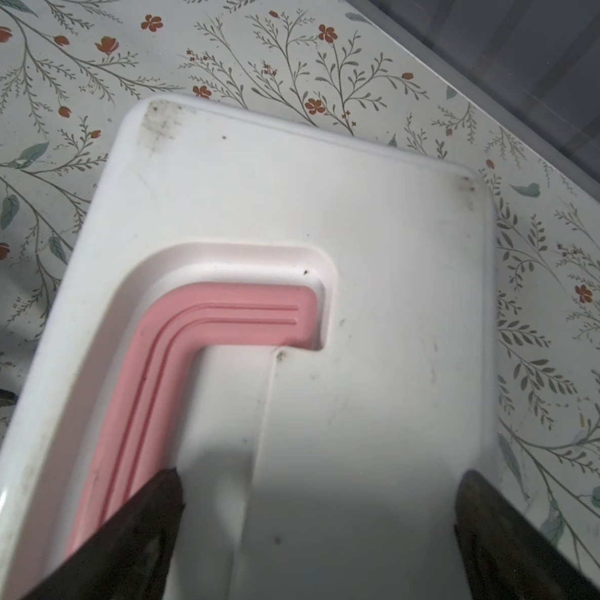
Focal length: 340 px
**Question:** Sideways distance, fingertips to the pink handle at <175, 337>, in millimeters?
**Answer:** left: 40

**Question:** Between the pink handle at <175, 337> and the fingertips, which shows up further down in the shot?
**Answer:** the fingertips

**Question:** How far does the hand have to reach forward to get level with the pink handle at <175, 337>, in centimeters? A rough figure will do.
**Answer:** 2

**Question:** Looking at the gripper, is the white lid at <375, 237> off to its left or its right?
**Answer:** right

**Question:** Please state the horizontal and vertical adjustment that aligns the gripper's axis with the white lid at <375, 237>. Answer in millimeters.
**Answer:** right: 21 / up: 53

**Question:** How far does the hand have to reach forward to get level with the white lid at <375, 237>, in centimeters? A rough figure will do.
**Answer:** 5

